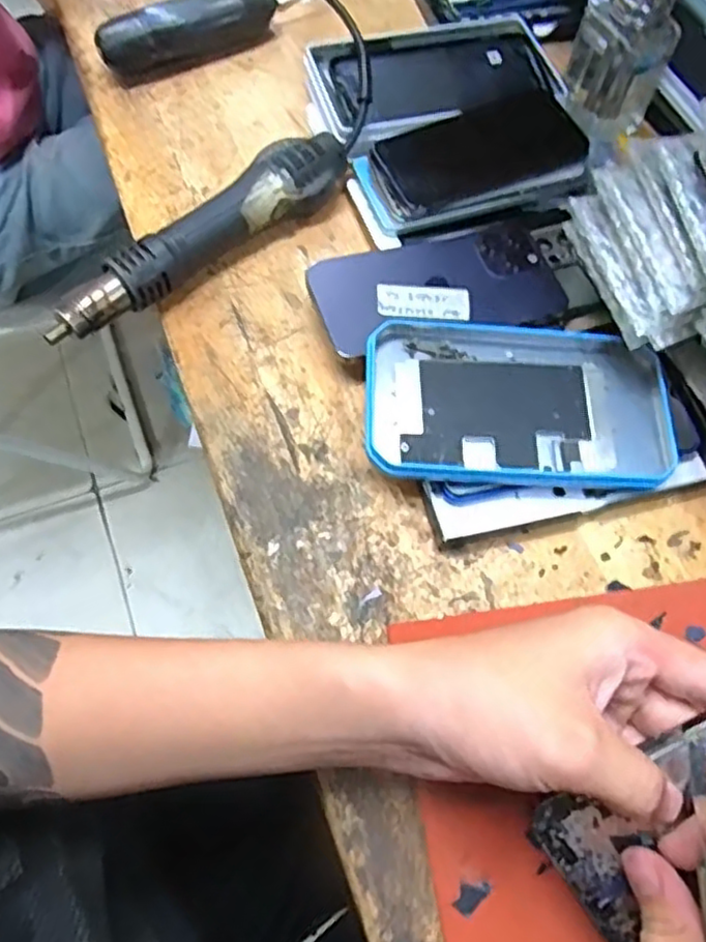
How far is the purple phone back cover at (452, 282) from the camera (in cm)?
43.9
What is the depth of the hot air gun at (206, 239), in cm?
44.8
